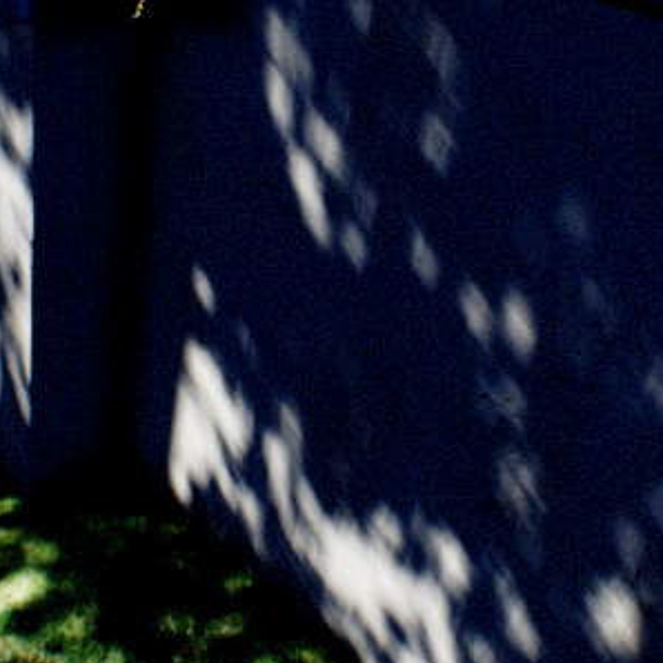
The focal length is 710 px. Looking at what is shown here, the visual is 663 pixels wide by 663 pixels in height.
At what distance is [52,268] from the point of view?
369 cm

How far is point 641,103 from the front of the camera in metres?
2.09

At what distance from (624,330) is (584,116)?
0.76 metres

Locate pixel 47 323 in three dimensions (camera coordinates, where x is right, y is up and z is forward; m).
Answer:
(-1.45, 0.08, 3.87)

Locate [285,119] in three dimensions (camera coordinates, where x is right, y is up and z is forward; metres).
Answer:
(-0.20, 0.94, 3.02)

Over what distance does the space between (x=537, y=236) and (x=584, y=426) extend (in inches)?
29.0

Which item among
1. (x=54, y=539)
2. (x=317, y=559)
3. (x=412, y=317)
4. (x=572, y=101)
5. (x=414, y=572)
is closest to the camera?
(x=572, y=101)

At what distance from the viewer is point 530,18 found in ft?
7.20

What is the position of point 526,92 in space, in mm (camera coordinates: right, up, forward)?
(676, 831, 2310)

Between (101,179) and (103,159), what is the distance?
110 millimetres

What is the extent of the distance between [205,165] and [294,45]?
849mm

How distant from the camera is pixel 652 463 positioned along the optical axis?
259 centimetres

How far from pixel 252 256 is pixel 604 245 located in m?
1.73

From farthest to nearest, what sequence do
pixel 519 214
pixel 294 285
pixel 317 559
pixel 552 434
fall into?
pixel 317 559, pixel 294 285, pixel 552 434, pixel 519 214

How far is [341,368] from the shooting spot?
3387 millimetres

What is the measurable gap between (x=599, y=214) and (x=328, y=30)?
1.29 meters

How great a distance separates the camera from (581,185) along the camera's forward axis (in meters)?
2.33

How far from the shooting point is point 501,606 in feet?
10.9

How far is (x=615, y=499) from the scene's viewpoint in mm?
2746

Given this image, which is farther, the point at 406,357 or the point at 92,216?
the point at 92,216

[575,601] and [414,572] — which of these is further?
[414,572]

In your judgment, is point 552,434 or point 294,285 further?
point 294,285

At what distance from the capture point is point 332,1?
2.64 meters
